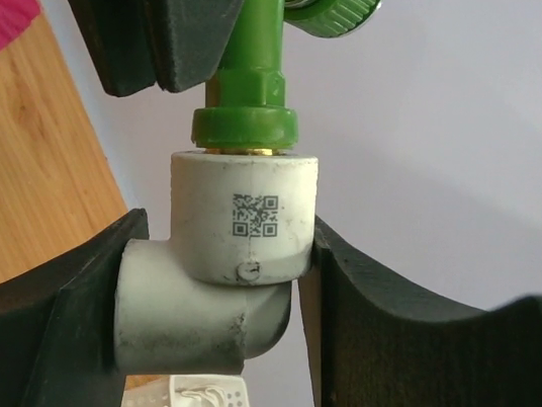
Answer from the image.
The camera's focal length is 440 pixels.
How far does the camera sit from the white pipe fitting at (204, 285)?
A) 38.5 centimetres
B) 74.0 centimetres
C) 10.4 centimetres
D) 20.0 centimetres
C
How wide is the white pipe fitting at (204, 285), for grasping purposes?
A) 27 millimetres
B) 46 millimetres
B
